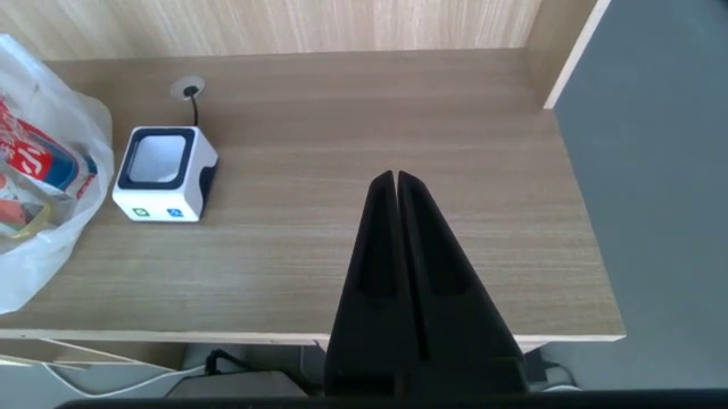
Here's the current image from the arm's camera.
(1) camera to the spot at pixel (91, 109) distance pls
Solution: 22.0 in.
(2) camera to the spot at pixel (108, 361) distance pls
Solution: 38.0 in.
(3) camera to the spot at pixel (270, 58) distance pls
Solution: 24.6 in.
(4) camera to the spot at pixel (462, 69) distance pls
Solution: 23.2 in.
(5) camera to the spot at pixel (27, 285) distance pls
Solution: 16.4 in.
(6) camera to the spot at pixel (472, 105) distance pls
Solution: 21.7 in.
